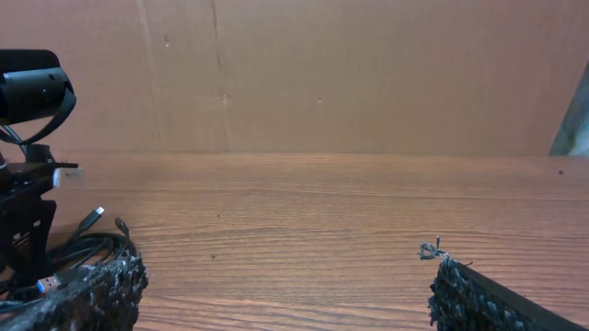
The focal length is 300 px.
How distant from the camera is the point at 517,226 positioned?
1.315 feet

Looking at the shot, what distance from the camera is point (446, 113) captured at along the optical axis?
58.6 cm

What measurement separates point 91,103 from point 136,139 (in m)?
0.112

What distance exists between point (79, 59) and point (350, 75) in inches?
20.89

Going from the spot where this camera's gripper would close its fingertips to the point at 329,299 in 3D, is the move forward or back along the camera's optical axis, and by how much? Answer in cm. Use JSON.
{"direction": "forward", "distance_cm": 20.7}

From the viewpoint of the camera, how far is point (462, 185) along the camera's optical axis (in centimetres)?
50.3

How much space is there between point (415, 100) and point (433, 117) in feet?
0.173

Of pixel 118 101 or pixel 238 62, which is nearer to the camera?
pixel 238 62

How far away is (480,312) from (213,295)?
286mm

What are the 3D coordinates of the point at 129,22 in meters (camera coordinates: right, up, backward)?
(-0.302, 0.263, -0.549)

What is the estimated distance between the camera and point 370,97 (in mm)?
582

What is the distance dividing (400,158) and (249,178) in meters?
0.308

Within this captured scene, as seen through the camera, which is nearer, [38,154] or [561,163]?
[38,154]

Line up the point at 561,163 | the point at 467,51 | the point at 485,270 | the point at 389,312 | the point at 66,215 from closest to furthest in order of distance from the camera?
1. the point at 389,312
2. the point at 485,270
3. the point at 66,215
4. the point at 467,51
5. the point at 561,163

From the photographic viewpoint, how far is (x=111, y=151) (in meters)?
0.666

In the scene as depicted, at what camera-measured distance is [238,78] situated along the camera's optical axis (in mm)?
581

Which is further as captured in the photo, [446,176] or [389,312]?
[446,176]

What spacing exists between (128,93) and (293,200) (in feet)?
1.365

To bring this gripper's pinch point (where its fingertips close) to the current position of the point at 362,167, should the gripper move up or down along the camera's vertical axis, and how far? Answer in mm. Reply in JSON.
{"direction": "up", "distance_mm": 28}

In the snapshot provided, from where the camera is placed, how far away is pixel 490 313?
71 millimetres

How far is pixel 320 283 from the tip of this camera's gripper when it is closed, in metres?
0.246

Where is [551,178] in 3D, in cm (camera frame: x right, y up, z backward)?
(45.6, -2.6, -51.8)

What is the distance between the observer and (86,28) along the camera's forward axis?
0.558 m

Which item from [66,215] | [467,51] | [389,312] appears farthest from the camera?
[467,51]

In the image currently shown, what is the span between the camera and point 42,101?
29.4 cm

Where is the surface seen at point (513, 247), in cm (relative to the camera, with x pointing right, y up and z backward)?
(27.4, -10.3, -36.4)

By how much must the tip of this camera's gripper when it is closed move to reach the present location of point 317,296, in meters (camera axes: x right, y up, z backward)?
(0.026, -0.101, -0.211)
